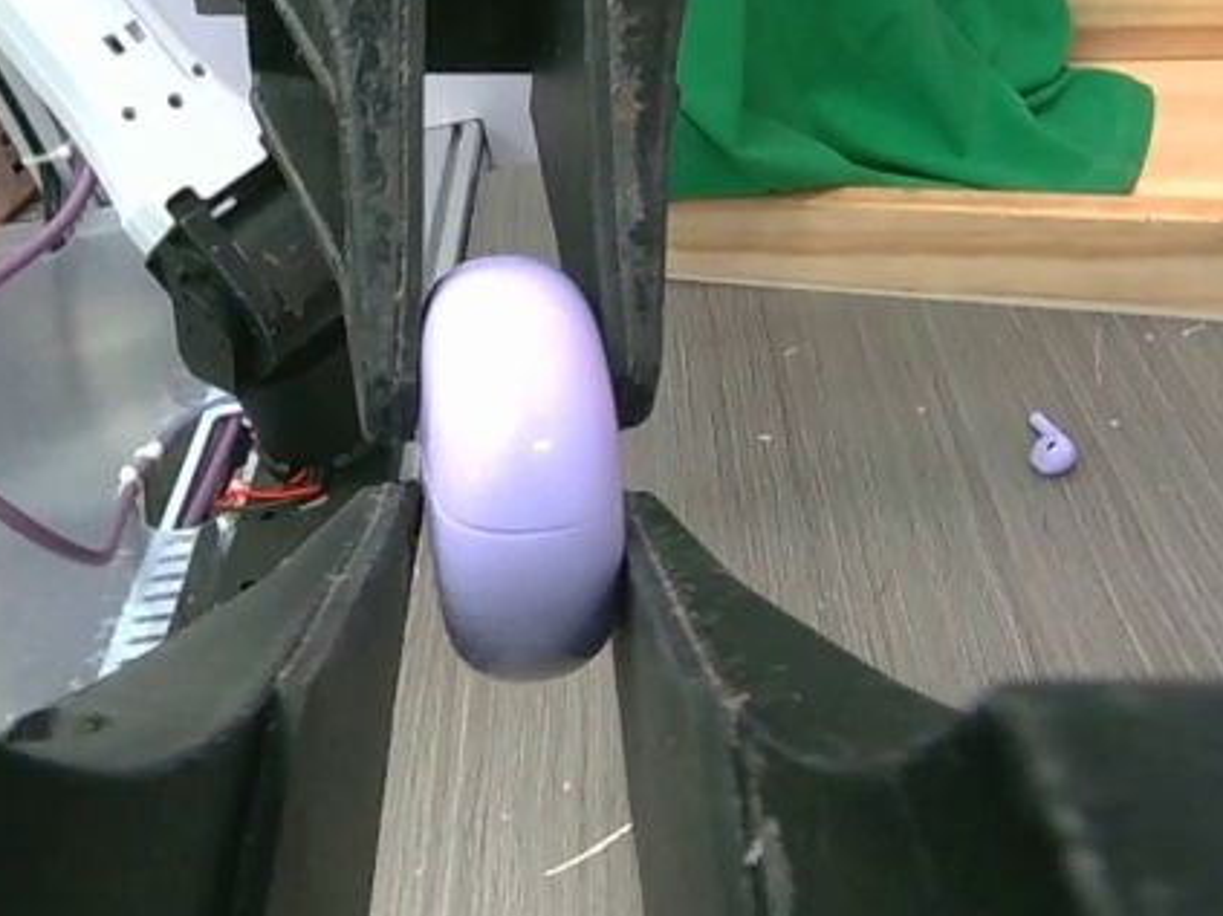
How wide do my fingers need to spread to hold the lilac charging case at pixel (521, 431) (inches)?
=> 0.8 inches
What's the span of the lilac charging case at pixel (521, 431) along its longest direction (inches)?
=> 1.8 inches
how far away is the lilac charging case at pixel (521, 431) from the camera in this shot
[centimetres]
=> 11.4 centimetres
